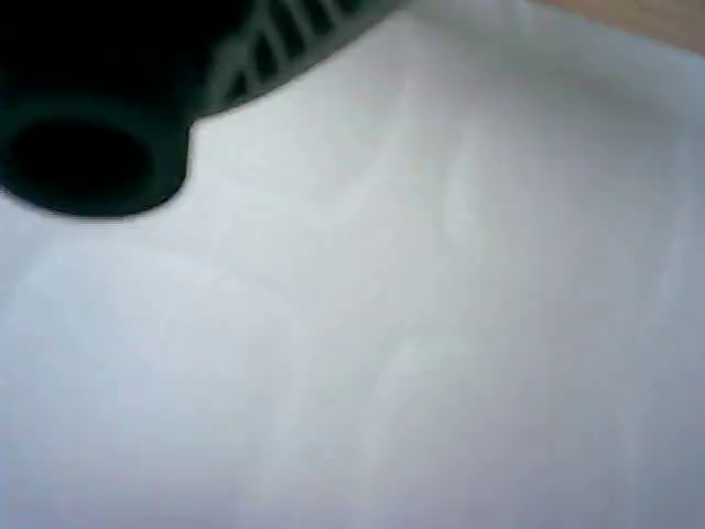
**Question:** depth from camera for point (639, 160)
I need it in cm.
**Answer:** That's 20.9 cm.

